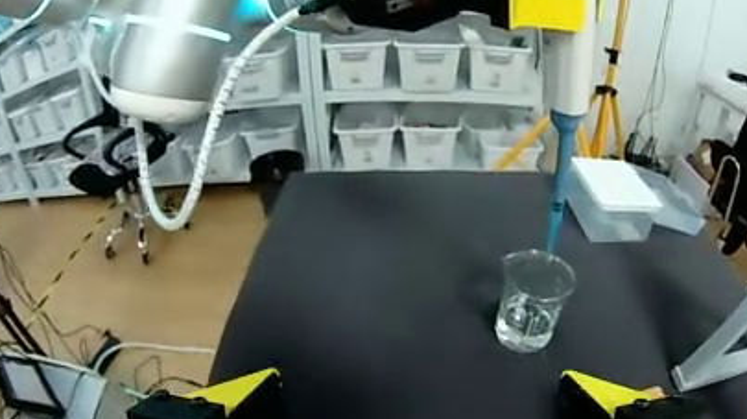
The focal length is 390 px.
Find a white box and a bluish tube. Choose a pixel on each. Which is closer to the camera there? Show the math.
White box: at (364, 126), depth ≈ 188.6 cm
Bluish tube: at (565, 122), depth ≈ 23.0 cm
Compare the depths: 23.0 < 188.6
Closer: bluish tube
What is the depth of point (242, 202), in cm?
192.9
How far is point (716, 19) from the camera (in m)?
1.756
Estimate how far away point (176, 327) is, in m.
1.258
